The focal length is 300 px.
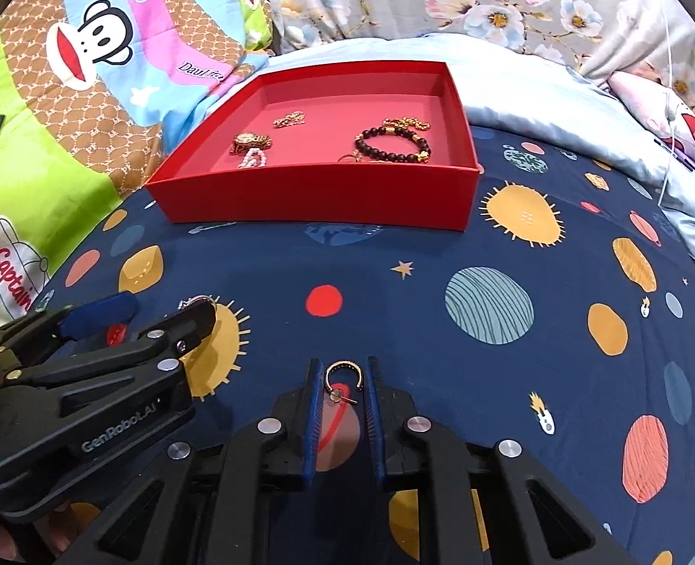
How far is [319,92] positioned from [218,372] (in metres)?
0.352

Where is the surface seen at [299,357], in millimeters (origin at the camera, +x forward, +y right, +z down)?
(135, -22, 35)

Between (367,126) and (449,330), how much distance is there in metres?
0.226

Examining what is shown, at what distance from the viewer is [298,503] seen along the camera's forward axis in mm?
91

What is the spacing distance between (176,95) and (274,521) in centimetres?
56.4

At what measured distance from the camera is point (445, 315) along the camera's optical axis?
0.463ft

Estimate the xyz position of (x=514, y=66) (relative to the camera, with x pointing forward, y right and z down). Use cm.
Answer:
(61.9, 50.5, -66.5)

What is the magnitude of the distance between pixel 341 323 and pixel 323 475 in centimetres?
7.2

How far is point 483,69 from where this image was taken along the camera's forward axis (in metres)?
0.527

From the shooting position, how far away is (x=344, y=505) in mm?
89

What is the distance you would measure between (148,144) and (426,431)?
1.566 feet

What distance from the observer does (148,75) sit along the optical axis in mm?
364

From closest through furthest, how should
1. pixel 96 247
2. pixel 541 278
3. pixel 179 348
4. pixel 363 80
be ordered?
pixel 179 348, pixel 541 278, pixel 96 247, pixel 363 80

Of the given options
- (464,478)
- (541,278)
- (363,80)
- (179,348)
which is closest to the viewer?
(464,478)

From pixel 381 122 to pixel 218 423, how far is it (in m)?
0.292

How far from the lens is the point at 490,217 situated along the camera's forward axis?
18.8 cm

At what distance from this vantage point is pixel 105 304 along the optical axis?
134mm

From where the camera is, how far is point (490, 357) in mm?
124

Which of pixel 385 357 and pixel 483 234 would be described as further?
pixel 483 234

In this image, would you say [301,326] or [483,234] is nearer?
[301,326]

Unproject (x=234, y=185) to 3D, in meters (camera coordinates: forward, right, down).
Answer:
(0.178, -0.073, -0.064)

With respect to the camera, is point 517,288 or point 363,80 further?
point 363,80

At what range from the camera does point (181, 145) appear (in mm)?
221
